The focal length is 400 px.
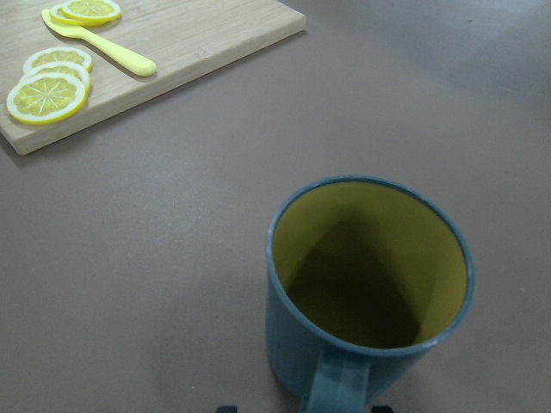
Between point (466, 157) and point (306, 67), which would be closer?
point (466, 157)

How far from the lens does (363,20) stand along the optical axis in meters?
0.492

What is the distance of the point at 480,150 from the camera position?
0.347 m

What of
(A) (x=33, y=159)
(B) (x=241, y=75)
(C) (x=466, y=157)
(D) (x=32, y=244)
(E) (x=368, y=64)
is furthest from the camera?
(E) (x=368, y=64)

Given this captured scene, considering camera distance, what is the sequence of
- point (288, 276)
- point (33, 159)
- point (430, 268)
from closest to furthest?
point (430, 268) < point (288, 276) < point (33, 159)

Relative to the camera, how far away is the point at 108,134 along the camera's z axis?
331 mm

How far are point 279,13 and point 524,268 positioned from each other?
1.186 ft

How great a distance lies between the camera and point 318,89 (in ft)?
1.282

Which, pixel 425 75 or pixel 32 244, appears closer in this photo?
pixel 32 244

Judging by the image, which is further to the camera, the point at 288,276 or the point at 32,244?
the point at 32,244

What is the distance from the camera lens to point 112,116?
34.5 cm

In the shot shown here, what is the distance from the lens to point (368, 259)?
22.2cm

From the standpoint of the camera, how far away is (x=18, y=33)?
39.3 centimetres

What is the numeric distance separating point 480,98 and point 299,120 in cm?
19.0

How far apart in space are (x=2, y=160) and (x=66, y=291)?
0.449 ft

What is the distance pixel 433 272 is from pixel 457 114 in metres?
0.248

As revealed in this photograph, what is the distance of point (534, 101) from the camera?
40.0 cm

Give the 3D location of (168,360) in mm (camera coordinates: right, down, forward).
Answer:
(-59, 83, 218)

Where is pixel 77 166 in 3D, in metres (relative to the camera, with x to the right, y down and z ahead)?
(-0.152, -0.032, 0.306)

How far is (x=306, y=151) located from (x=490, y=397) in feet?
0.689

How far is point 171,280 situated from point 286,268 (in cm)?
7.8

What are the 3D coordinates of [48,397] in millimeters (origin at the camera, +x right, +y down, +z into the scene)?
(-116, 96, 203)

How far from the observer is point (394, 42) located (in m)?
0.460
